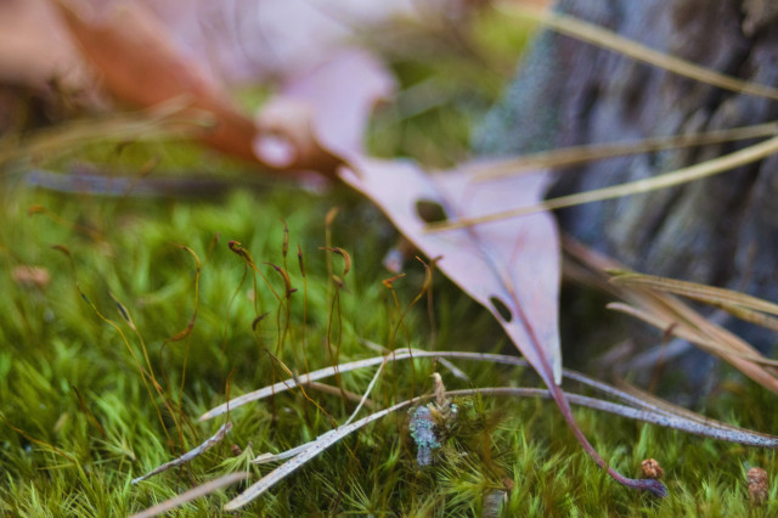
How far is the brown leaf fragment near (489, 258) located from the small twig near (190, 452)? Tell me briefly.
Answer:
About 1.8 inches.
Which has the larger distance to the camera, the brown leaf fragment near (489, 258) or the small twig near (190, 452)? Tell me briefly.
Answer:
Probably the brown leaf fragment.
